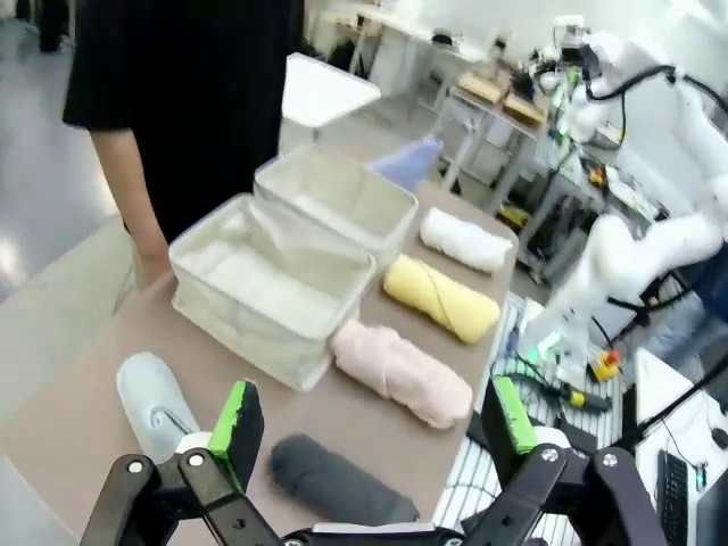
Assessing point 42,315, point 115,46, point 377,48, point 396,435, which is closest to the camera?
point 115,46

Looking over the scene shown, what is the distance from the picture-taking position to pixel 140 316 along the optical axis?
2.007ft

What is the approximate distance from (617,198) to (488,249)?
162.1 cm

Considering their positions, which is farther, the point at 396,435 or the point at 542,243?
the point at 542,243

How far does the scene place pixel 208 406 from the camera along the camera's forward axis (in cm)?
55.7

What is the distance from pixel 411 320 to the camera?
798mm

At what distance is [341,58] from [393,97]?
26.93 inches

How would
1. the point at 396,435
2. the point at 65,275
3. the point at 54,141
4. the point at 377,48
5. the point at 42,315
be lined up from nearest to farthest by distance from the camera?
the point at 396,435, the point at 42,315, the point at 65,275, the point at 54,141, the point at 377,48

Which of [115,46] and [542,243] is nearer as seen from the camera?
[115,46]

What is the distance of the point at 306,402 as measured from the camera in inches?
24.22

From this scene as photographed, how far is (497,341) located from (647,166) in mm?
1905

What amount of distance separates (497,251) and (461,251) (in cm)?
8.7

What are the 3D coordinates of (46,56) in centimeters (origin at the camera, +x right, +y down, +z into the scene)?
(-328.3, -229.8, 288.6)

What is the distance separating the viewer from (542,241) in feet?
8.68

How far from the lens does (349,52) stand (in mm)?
3847

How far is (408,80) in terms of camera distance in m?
4.05

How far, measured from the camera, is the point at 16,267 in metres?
1.46

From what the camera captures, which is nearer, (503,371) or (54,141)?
(503,371)

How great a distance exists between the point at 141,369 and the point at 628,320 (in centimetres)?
250.4

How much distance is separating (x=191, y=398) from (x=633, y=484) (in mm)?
590

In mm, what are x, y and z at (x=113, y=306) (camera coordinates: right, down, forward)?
(-1058, 121, 1524)

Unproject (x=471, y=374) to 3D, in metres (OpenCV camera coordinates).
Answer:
(0.207, 0.184, 0.753)

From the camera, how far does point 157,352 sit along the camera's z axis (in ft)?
1.92
